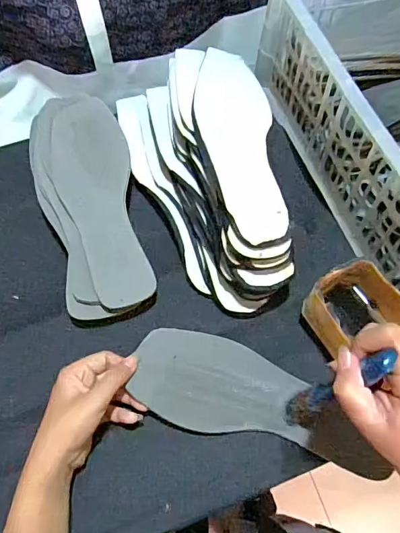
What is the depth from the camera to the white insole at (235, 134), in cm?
45.1
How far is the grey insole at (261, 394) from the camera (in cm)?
38.5
